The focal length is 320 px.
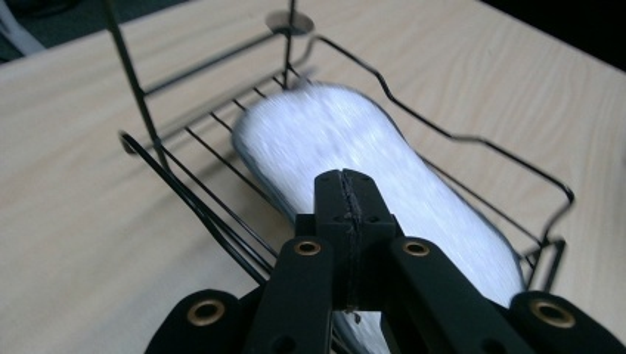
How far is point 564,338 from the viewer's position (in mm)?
50

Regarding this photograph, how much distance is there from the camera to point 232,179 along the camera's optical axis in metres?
0.21

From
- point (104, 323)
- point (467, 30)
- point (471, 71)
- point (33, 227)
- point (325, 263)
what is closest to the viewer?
point (325, 263)

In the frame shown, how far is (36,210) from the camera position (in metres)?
0.18

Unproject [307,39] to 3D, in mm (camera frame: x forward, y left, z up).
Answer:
(312, 5, 135)

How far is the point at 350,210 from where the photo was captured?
0.09 metres

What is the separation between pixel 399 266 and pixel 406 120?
219 mm

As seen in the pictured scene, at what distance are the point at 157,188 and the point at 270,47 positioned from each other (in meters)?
0.17

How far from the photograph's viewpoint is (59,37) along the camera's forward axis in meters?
1.29

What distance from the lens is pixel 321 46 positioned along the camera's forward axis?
30.7 centimetres

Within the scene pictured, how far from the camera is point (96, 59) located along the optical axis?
25.0 cm

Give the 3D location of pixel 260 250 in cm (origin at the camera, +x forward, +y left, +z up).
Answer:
(18.2, 3.0, -4.1)

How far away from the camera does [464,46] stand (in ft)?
1.15

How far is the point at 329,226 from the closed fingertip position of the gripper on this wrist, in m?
0.04

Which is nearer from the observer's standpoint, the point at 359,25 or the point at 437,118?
the point at 437,118

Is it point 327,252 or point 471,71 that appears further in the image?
point 471,71

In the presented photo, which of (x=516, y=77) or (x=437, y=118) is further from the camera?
(x=516, y=77)

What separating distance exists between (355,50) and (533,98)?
0.18 m

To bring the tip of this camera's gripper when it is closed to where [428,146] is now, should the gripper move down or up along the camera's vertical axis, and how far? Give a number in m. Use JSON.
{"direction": "up", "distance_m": 0.032}

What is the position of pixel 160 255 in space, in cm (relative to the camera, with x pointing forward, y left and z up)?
(17.2, 8.2, -4.2)

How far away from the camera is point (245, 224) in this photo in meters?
0.19

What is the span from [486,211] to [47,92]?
0.32m

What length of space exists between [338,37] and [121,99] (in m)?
0.21

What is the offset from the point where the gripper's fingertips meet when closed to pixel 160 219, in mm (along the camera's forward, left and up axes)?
(70, 98, -17)

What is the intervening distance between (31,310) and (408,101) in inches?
11.20

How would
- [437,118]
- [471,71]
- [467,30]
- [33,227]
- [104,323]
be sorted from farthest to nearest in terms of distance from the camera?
[467,30]
[471,71]
[437,118]
[33,227]
[104,323]

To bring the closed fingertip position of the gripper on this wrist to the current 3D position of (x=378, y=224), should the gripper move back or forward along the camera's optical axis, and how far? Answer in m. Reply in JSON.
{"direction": "back", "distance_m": 0.035}
